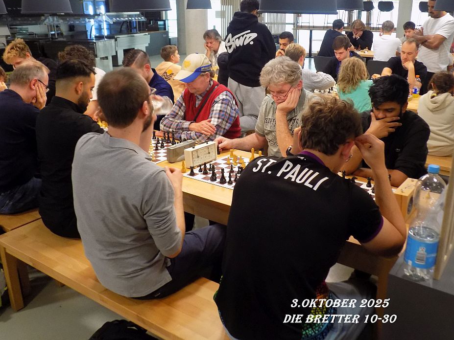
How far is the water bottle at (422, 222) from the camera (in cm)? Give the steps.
Edges: (434, 164), (416, 279)
Real size ≈ 33.5 cm
Size in pixels = √((434 − 416)² + (279 − 164)²) = 116 px
Focal length ≈ 430 px
Depth = focal length × real size ÷ size in pixels = 430 × 33.5 ÷ 116 = 124.2 cm
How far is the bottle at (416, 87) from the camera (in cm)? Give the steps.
Edges: (418, 75), (414, 95)
Real size ≈ 21.9 cm
Size in pixels = √((418 − 414)² + (95 − 75)²) = 20 px
Depth = focal length × real size ÷ size in pixels = 430 × 21.9 ÷ 20 = 470.9 cm
